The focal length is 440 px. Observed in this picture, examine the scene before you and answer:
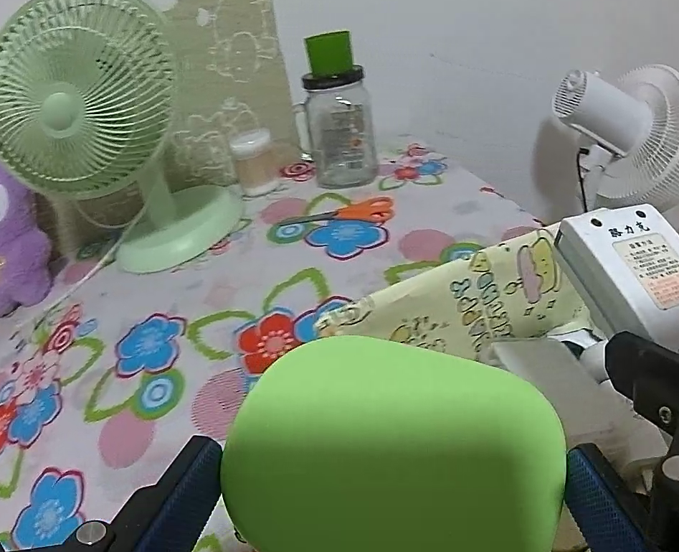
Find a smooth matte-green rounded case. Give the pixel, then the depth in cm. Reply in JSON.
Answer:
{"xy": [394, 486], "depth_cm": 9.6}

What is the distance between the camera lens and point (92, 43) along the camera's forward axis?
0.29m

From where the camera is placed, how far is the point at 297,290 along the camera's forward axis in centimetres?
38.9

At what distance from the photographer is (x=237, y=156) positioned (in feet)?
1.77

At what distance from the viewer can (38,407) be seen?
0.33 meters

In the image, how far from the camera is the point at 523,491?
0.09 meters

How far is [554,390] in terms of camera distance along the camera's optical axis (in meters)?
0.20

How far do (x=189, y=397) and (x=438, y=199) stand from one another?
1.071 ft

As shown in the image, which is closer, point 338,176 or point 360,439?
point 360,439

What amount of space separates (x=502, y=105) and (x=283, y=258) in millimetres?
520

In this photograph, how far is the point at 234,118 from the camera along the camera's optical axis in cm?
58.5

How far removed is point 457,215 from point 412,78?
12.32 inches

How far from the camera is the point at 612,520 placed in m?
0.07

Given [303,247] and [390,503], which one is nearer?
[390,503]

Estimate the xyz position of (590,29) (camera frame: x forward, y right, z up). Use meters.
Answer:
(0.660, 0.464, 0.497)

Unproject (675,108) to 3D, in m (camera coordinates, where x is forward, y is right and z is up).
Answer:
(0.512, 0.514, 0.285)

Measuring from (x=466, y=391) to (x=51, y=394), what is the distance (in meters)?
0.39

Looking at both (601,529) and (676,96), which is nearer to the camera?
(601,529)
